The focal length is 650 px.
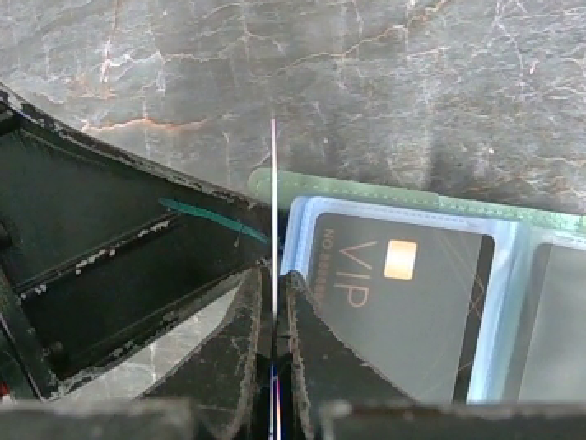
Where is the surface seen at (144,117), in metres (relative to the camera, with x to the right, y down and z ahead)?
(-0.063, -0.043, 0.273)

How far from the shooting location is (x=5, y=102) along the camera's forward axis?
0.142 metres

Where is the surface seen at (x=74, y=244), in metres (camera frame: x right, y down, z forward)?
(-0.053, 0.006, 0.157)

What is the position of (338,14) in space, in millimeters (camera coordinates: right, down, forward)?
(16, -74, 231)

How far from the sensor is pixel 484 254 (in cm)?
19.8

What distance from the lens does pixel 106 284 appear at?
0.521 feet

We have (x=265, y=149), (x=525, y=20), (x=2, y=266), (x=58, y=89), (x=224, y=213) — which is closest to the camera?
(x=2, y=266)

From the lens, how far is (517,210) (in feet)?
0.655

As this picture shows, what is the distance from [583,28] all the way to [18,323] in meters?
0.174

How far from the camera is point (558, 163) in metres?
0.194

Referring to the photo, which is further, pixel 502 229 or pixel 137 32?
pixel 137 32

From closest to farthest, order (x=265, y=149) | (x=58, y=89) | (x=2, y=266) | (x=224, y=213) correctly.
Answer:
(x=2, y=266), (x=224, y=213), (x=265, y=149), (x=58, y=89)

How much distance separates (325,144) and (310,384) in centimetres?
15.5

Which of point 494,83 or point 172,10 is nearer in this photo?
point 494,83

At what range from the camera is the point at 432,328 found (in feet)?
0.676

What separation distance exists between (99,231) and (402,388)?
0.111 m

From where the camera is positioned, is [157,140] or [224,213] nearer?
[224,213]

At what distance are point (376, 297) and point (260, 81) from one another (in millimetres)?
93

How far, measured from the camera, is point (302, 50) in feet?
0.779

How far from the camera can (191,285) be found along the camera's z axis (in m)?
0.171

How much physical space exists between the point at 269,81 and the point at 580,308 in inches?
5.24

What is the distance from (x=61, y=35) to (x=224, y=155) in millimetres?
112

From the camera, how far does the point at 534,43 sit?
19.9 centimetres
